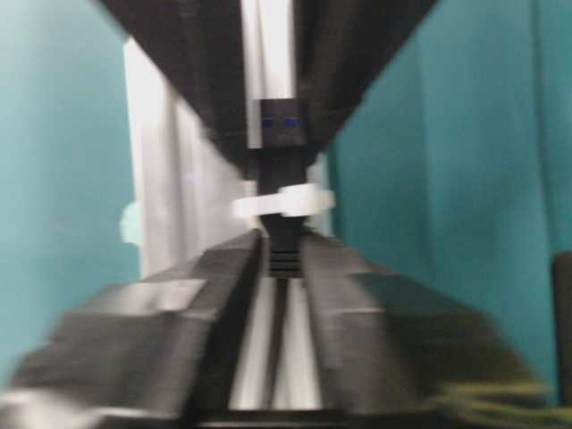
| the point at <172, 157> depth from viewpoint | 8in |
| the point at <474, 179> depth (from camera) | 9in |
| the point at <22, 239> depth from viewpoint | 8in |
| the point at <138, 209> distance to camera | 8in |
